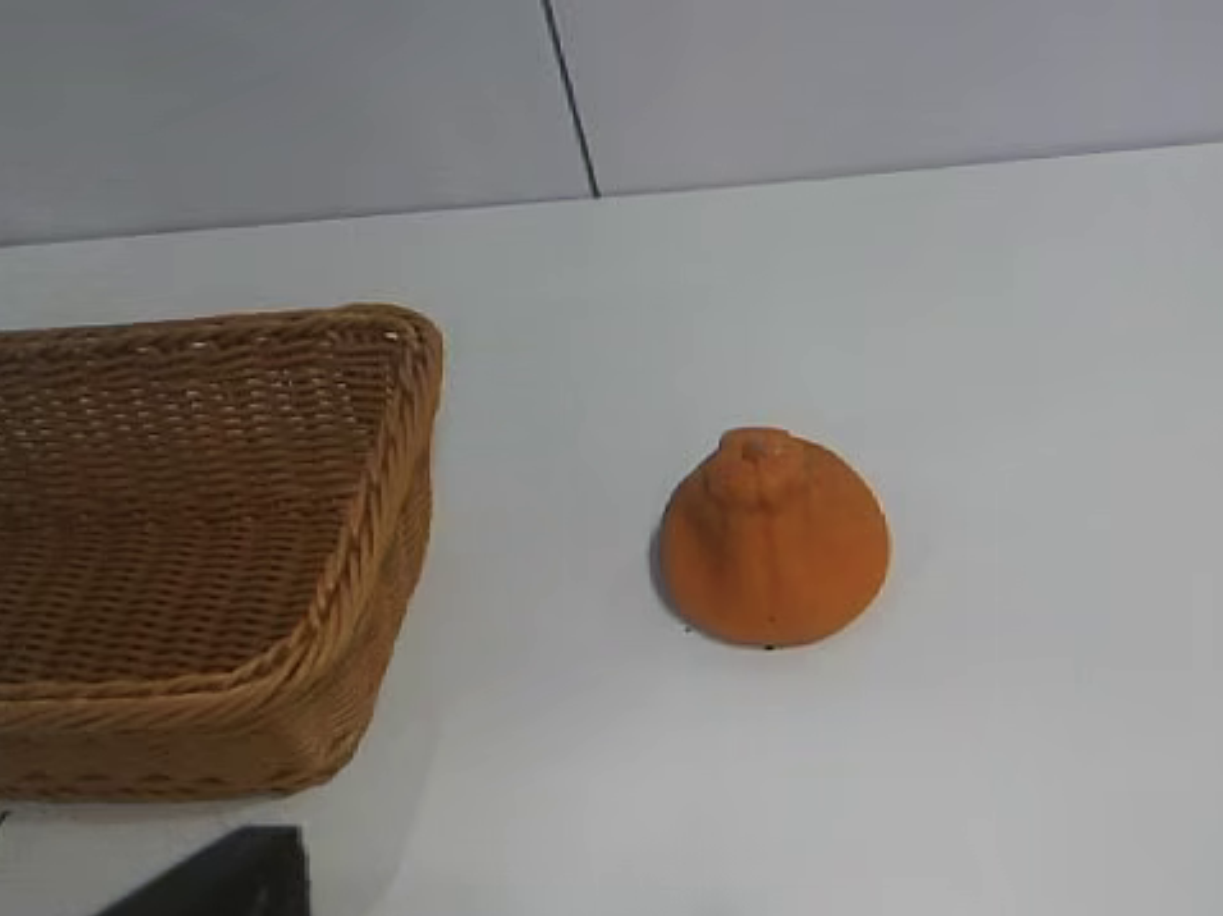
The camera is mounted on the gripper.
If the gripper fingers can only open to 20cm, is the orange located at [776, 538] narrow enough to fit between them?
yes
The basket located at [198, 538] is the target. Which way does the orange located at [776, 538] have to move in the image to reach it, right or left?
left
